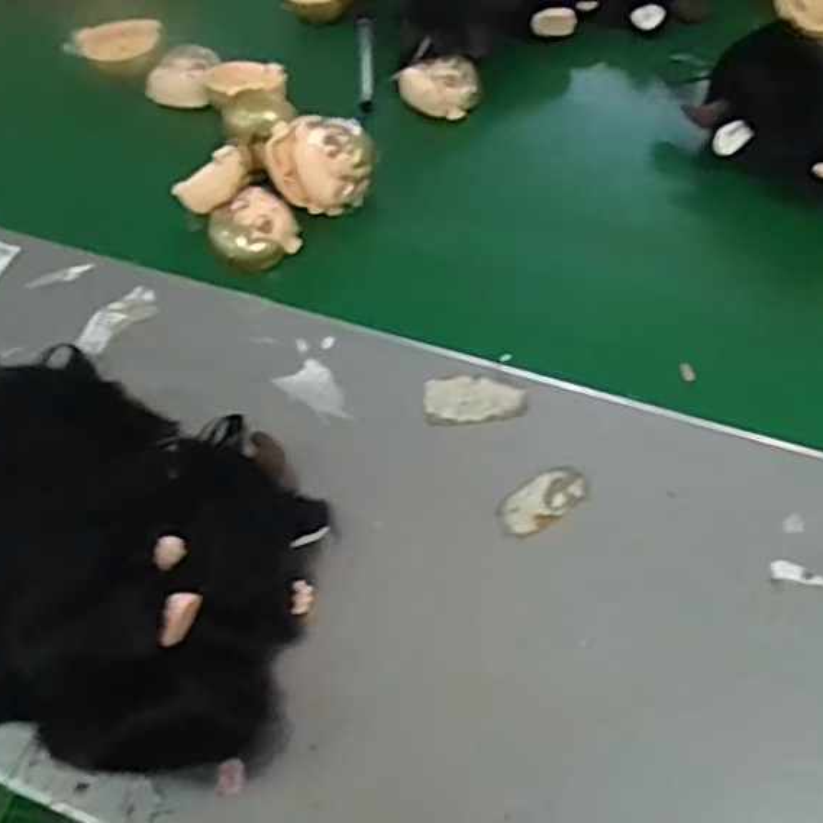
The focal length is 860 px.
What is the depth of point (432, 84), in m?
0.533
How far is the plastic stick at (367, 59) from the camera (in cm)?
57.4
